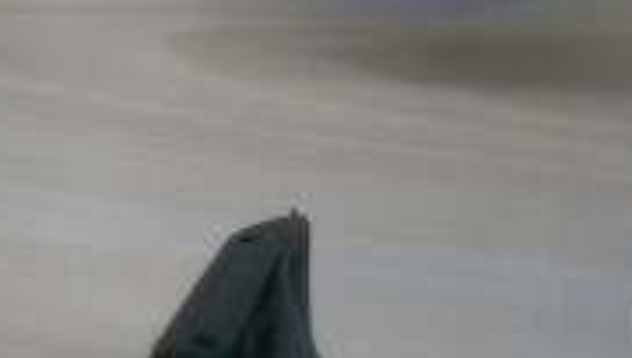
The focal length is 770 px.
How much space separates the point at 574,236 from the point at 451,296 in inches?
1.16

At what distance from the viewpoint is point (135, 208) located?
19.9 cm

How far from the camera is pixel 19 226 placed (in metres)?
0.207

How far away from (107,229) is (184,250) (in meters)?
0.023

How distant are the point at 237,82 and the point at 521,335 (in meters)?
0.103

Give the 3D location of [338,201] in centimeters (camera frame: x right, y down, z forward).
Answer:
(0.6, 0.5, 18.2)

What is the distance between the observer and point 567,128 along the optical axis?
0.173m

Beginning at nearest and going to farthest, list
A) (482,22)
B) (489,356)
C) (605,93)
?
(489,356) < (605,93) < (482,22)

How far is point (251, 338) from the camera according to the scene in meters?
0.077

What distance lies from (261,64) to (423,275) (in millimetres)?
78

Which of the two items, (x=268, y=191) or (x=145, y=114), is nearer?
(x=268, y=191)

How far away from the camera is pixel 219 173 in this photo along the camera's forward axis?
0.644 feet

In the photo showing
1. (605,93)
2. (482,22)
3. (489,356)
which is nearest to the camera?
(489,356)

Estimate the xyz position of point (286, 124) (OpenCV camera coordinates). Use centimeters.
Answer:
(-0.7, -1.4, 19.8)

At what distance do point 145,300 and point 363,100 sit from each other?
72 millimetres

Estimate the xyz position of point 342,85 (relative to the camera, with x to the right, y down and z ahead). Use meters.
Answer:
(0.007, -0.024, 0.199)

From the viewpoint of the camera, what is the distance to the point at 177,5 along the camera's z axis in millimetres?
231

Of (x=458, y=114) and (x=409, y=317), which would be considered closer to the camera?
(x=409, y=317)

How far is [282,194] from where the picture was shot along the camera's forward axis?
7.38 inches

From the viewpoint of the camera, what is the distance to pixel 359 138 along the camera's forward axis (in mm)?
189

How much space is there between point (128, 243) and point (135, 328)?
2.3 centimetres

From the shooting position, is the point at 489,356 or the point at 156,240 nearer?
the point at 489,356

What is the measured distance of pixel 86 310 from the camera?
0.617 ft
